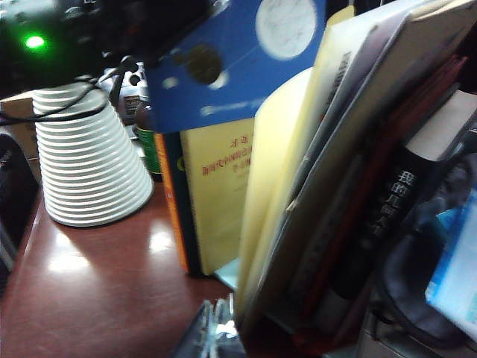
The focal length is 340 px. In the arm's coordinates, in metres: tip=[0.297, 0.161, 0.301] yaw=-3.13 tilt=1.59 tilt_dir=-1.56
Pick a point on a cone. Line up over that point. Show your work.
Cone: pixel (89, 160)
Spot straight below the gripper: below the picture
Error right in the picture ≈ -0.228 m
Error up in the picture ≈ 0.366 m
Picture right, in the arm's axes = (cos(yaw), sin(yaw)) = (cos(-3.13), sin(-3.13)) = (-1.000, -0.012)
Picture up, in the arm's axes = (-sin(yaw), cos(yaw)) = (0.012, -1.000)
Move = error right · picture right + error up · picture up = -0.228 · (-1.000, -0.012) + 0.366 · (0.012, -1.000) = (0.232, -0.363) m
New position = tip + move = (0.297, 0.161) + (0.232, -0.363) = (0.529, -0.202) m
Length of the move = √(0.232² + (-0.363)²) = 0.431 m
Lined up to begin with (within 0.02 m)? 0.431 ≥ 0.02, so no
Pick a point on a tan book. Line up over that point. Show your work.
Tan book: pixel (220, 194)
Spot straight below the gripper: below the picture
Error right in the picture ≈ -0.031 m
Error up in the picture ≈ 0.260 m
Picture right, in the arm's axes = (cos(yaw), sin(yaw)) = (cos(-3.13), sin(-3.13)) = (-1.000, -0.012)
Picture up, in the arm's axes = (-sin(yaw), cos(yaw)) = (0.012, -1.000)
Move = error right · picture right + error up · picture up = -0.031 · (-1.000, -0.012) + 0.260 · (0.012, -1.000) = (0.034, -0.260) m
New position = tip + move = (0.297, 0.161) + (0.034, -0.260) = (0.331, -0.099) m
Length of the move = √(0.034² + (-0.260)²) = 0.262 m
Lined up to begin with (within 0.02 m)? 0.262 ≥ 0.02, so no
